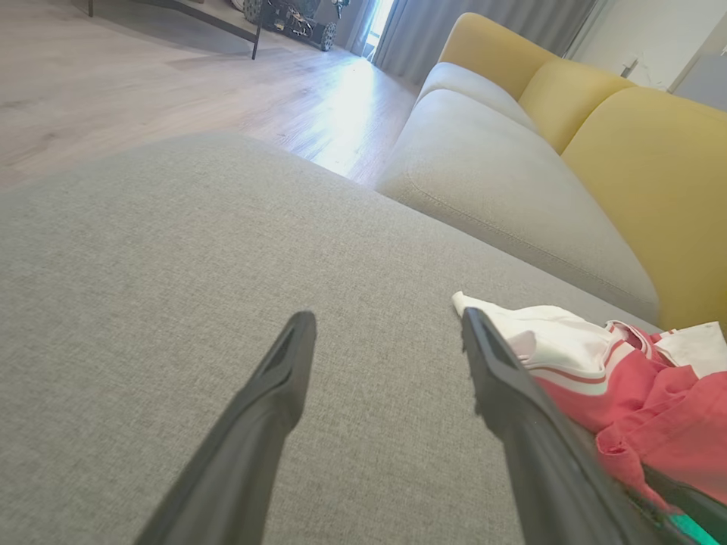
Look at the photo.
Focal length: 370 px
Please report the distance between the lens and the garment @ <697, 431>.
216 mm.
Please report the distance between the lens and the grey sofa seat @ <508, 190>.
663 mm.
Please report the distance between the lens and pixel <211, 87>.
1502 mm.
